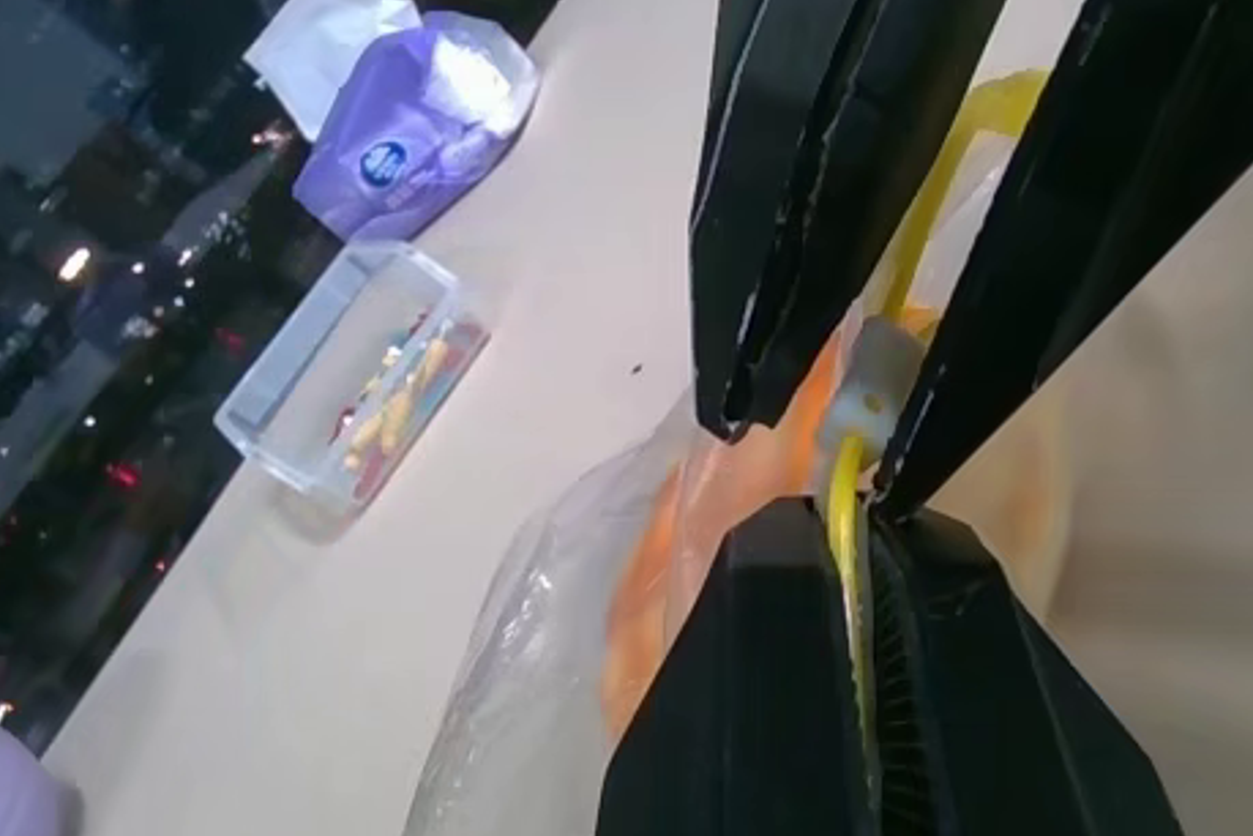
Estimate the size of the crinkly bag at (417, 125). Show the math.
Real size: about 13.8 cm
Opposite edges: (344, 236), (488, 20)
Size in pixels = sqrt((488 - 344)^2 + (236 - 20)^2) = 260 px
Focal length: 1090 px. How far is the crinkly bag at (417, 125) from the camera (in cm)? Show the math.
Depth = focal length * real size / size in pixels = 1090 * 13.8 / 260 = 57.9 cm
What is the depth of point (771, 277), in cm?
8.4
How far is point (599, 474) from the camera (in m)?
0.286
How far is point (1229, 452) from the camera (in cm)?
16.9
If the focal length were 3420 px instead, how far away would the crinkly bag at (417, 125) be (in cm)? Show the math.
Depth = focal length * real size / size in pixels = 3420 * 13.8 / 260 = 181.5 cm
